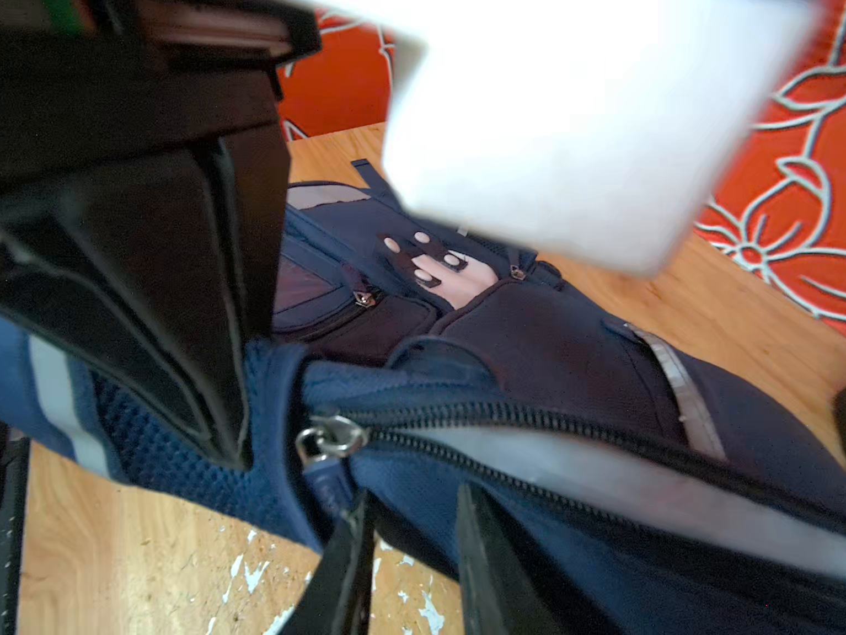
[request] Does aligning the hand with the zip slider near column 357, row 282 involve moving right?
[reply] no
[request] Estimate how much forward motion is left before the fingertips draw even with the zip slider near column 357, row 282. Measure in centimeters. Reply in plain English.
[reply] 16.6 centimeters.
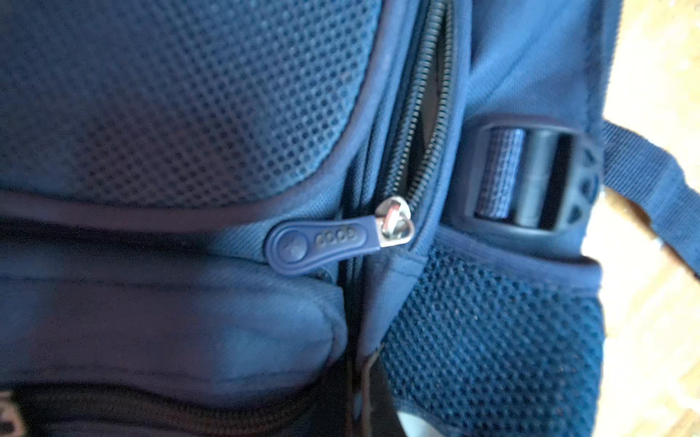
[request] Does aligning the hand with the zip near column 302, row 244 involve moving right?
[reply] no
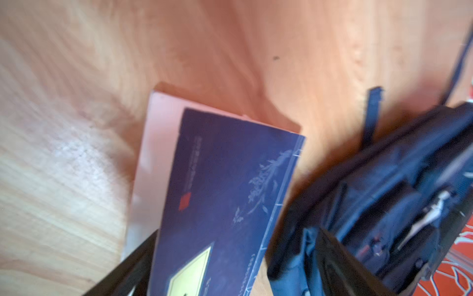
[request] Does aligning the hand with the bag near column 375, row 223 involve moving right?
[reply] yes
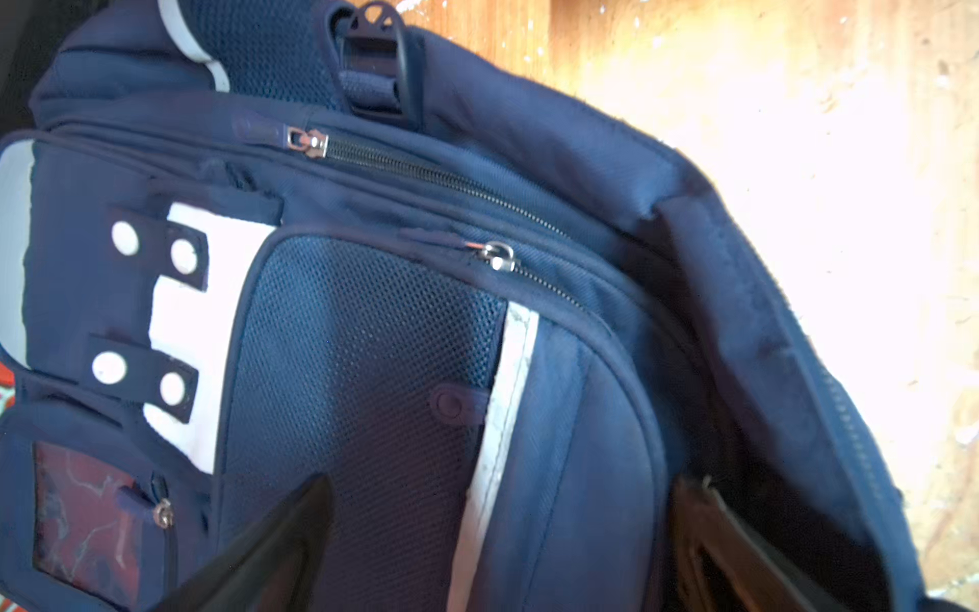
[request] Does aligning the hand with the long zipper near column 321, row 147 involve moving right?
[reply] no
